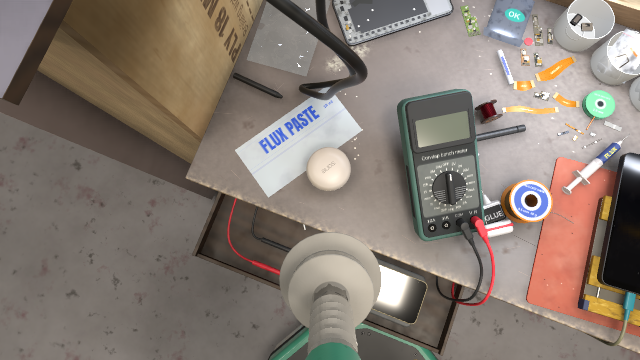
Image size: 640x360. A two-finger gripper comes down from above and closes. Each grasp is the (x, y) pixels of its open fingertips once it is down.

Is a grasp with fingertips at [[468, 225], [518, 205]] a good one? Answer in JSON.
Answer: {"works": false, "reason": "finger_hits_object"}

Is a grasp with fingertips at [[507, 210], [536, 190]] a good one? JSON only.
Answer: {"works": false, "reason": "too_narrow"}

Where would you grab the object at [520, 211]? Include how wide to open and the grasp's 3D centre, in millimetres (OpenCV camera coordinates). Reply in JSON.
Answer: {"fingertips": [[514, 175], [532, 230]], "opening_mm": 71, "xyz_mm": [252, 28, 522]}

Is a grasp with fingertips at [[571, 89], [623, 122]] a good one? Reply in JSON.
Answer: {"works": true}

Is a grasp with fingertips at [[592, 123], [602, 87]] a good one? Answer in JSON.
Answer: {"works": false, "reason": "slips"}

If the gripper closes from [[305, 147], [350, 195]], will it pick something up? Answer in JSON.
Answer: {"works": true}

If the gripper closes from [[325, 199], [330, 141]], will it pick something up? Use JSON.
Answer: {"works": true}

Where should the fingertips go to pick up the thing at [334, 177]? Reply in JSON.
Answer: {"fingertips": [[299, 171], [357, 169]]}

